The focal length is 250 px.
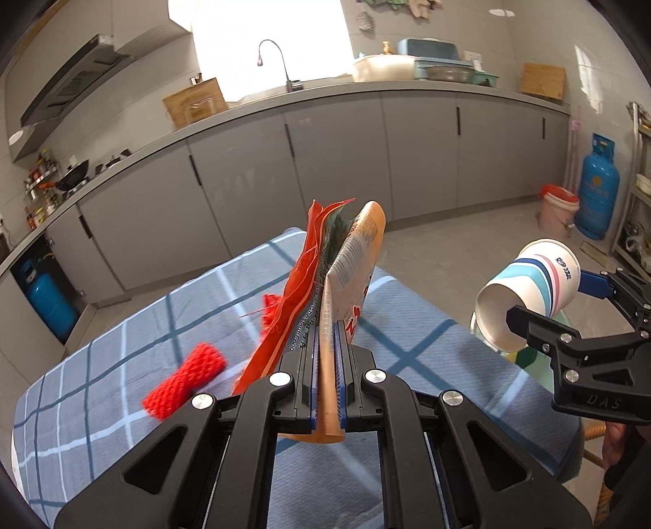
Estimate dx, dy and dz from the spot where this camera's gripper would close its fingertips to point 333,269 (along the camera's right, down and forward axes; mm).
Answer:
(6, -33, 6)

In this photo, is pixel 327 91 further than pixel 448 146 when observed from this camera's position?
No

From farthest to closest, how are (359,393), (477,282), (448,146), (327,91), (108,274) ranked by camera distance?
(108,274) > (448,146) > (477,282) > (327,91) > (359,393)

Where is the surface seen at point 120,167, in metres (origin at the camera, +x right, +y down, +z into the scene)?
(-0.954, -0.471, 0.828)

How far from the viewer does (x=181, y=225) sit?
1.078 m

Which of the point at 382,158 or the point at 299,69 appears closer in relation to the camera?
the point at 382,158

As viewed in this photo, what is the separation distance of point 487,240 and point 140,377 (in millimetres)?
1423

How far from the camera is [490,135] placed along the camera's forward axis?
3.289ft

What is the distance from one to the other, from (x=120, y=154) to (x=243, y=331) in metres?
1.531

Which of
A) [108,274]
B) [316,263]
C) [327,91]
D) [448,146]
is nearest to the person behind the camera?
[316,263]

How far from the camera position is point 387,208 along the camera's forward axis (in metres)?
1.207

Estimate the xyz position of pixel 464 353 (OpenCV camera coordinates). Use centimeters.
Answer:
(14.1, 8.6, 21.1)

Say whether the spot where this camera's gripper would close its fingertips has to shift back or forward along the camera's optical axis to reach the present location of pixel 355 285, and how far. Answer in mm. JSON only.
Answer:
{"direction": "forward", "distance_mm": 25}

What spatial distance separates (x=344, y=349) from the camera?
0.094 meters

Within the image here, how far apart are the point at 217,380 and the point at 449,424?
0.256 m

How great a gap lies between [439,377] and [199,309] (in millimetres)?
322

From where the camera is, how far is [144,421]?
193 mm

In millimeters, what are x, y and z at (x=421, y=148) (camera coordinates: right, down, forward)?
(469, -563, 1036)

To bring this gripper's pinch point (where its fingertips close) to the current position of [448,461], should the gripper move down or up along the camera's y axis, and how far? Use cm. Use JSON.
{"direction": "down", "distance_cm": 1.6}

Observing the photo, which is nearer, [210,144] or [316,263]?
[316,263]

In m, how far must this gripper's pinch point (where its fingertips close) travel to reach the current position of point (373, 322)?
0.155

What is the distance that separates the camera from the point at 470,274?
3.147 feet

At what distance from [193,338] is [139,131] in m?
1.692

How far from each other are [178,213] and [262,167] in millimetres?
467

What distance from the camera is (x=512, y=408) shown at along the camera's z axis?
0.486ft

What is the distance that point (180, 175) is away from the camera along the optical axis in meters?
0.940

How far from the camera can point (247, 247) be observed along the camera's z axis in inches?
47.92
